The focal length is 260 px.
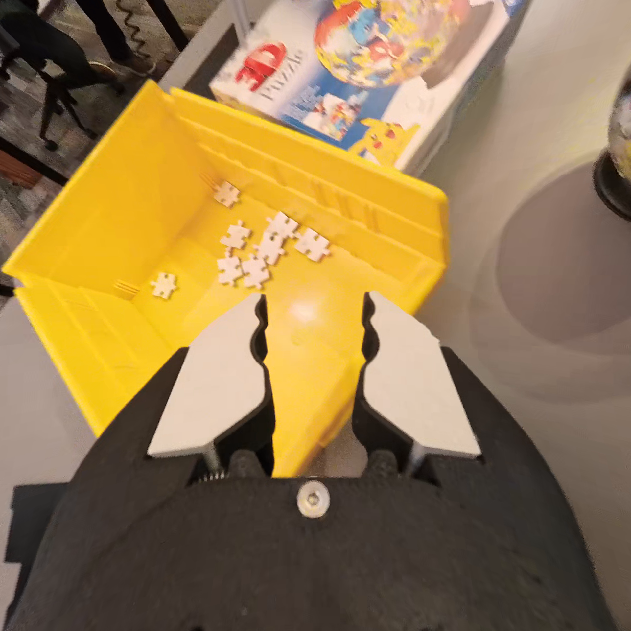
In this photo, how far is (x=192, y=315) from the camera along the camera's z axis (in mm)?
280

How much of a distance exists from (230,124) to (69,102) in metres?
2.582

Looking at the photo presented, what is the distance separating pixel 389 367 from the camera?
82 mm

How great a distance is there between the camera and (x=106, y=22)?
4.998 feet

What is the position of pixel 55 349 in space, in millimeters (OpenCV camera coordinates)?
(-179, 23, 183)

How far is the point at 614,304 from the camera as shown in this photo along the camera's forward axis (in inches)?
6.98

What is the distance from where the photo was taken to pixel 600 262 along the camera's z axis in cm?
18.6

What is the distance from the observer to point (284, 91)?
0.218 m

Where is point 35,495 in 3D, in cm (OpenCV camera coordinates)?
(-31.8, 20.4, 30.0)

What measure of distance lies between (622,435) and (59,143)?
9.899ft

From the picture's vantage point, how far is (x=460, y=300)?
0.207 meters

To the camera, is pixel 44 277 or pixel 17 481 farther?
pixel 17 481

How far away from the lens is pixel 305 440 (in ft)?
0.530

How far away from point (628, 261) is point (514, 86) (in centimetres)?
18.2

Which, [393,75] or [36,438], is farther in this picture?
[36,438]

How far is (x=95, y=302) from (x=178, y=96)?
204 mm

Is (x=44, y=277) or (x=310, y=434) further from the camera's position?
(x=44, y=277)

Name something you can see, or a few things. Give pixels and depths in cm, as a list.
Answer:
- yellow bin [112, 211]: 25.9 cm
